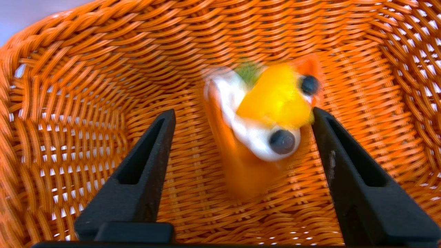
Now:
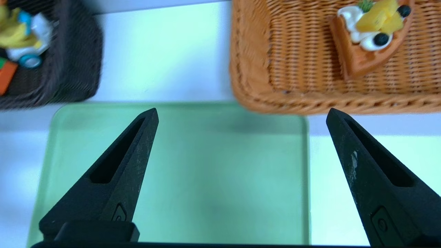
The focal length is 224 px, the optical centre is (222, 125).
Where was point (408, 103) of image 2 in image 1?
out of view
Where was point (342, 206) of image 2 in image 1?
out of view
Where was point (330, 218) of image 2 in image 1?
out of view
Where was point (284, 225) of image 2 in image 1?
out of view
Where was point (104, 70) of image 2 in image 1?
out of view
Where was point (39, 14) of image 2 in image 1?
out of view
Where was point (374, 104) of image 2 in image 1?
out of view
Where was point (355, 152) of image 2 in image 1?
on the gripper
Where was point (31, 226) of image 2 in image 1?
out of view
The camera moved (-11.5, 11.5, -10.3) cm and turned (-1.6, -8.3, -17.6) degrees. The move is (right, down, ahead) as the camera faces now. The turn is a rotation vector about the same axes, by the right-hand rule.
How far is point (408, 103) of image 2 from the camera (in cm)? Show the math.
Same point in image 1: out of view, so can't triangulate
Estimated depth ~ 19.5 cm
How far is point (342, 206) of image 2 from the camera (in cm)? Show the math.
Same point in image 1: out of view, so can't triangulate
Estimated depth ~ 25.7 cm
